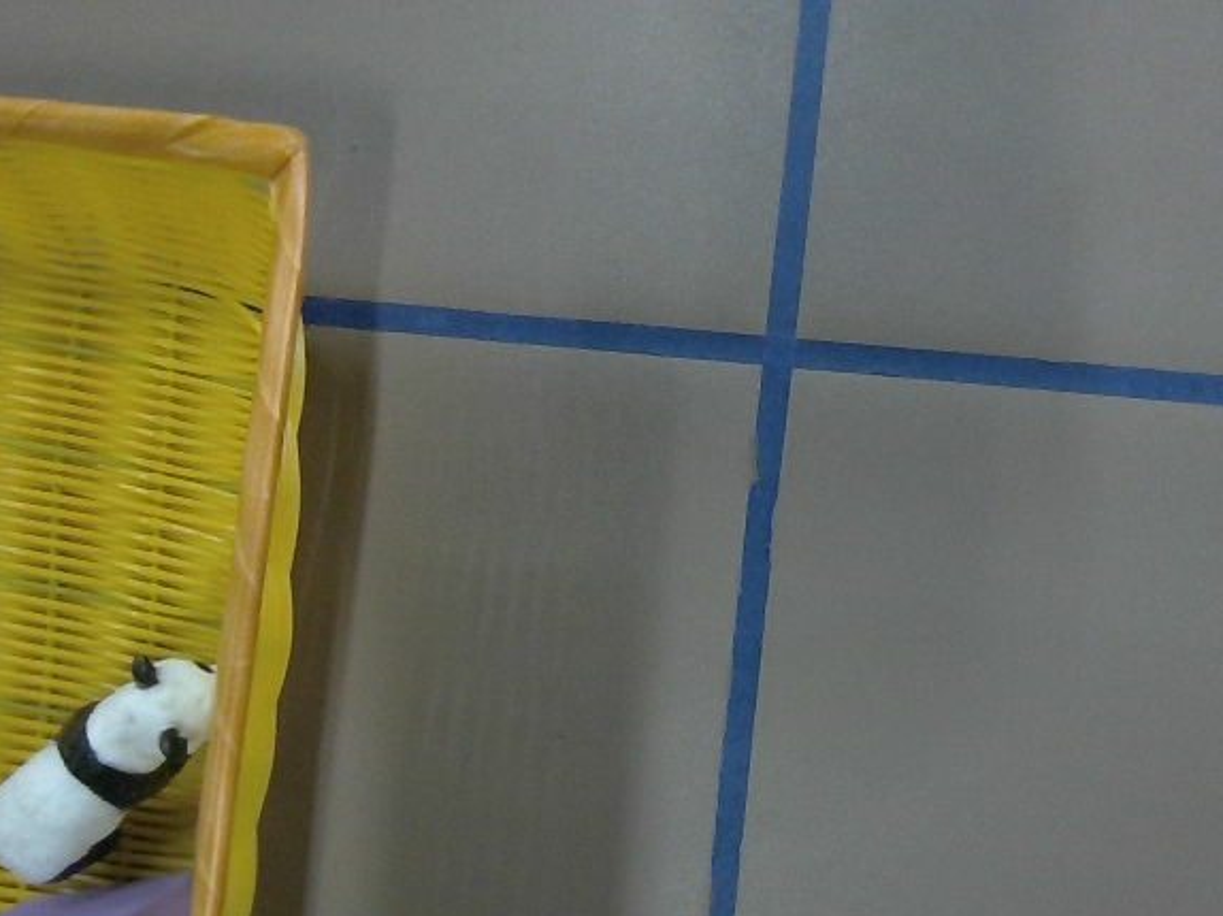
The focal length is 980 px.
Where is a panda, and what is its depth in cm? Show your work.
Pixel: (126, 744)
Opposite edges: (66, 723), (140, 801)
Size in pixels = √((140 − 66)² + (801 − 723)²) = 108 px
Physical size ≈ 3.2 cm
Depth = focal length × physical size / size in pixels = 980 × 3.2 / 108 = 29.0 cm
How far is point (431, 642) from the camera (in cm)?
34.0
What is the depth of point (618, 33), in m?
0.34
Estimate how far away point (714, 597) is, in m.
0.34
